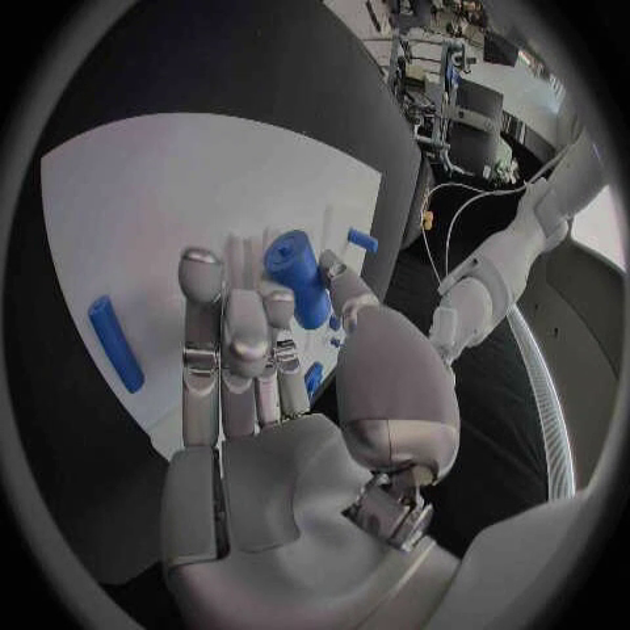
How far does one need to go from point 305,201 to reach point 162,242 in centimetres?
11.9

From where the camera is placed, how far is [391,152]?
0.854 ft

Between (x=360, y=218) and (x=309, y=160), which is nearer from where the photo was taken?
(x=309, y=160)

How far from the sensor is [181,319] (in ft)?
0.343

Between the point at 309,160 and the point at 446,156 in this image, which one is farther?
the point at 446,156

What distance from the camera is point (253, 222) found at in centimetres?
12.0

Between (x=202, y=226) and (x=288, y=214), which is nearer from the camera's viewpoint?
(x=202, y=226)

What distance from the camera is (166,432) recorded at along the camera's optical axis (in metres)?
0.119

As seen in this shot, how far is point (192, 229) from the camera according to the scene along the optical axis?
0.288 feet

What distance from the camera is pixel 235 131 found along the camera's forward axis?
0.266 ft

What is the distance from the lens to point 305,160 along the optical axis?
130 millimetres

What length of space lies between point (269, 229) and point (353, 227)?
0.498 ft

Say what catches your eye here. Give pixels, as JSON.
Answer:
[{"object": "blue bar", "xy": [116, 344]}]

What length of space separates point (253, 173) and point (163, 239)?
68mm

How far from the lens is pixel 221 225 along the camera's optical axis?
0.333 ft

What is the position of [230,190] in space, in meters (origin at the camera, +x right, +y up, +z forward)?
(-0.052, 0.064, 0.097)

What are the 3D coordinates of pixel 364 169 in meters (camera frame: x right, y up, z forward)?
(0.074, 0.159, 0.204)

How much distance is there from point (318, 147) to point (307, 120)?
0.90 inches
